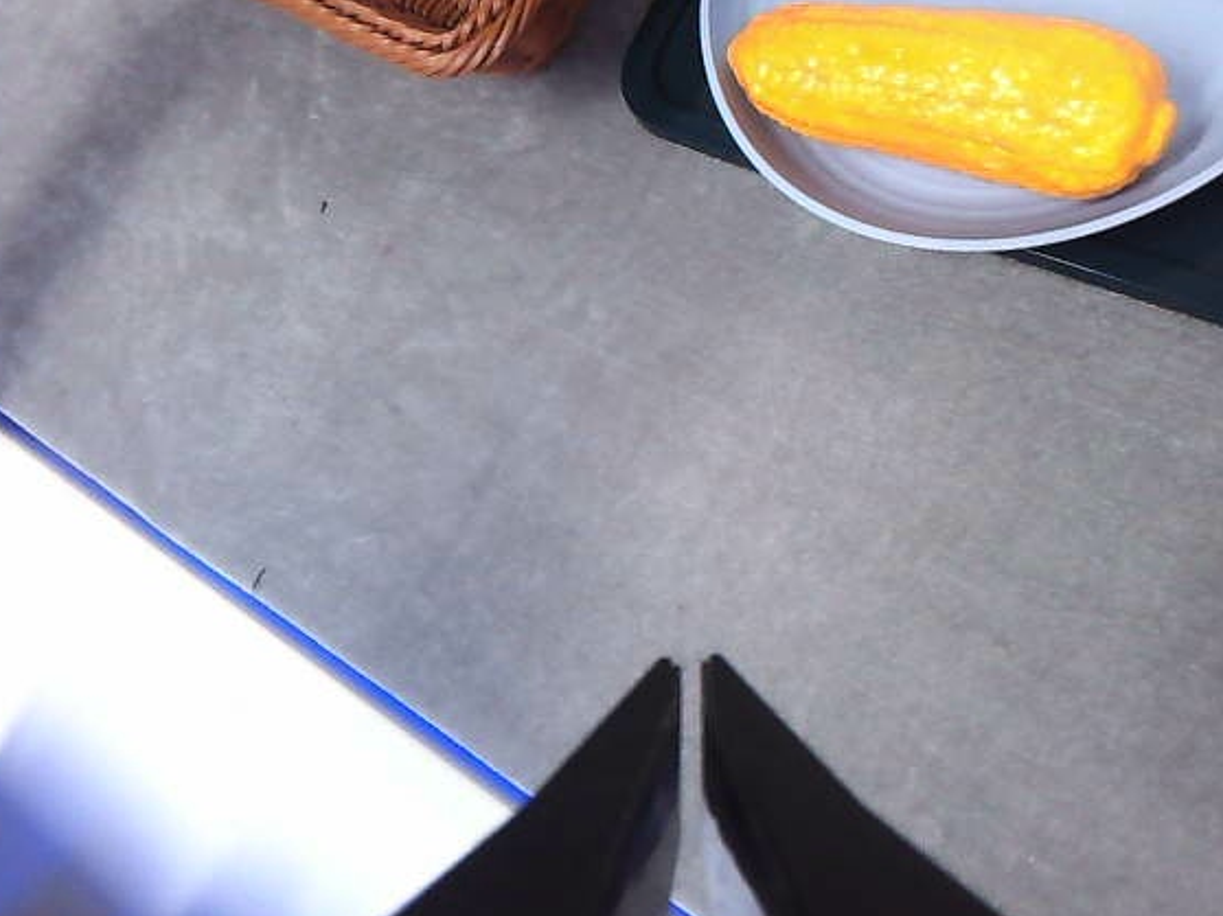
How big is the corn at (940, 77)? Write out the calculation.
Physical size ≈ 13.5 cm
Endpoints: (740, 30), (1171, 132)
Size in the image = √((1171 - 740)² + (132 - 30)²) = 443 px
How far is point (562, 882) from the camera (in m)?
0.073
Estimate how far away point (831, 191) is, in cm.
32.3
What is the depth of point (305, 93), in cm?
44.7
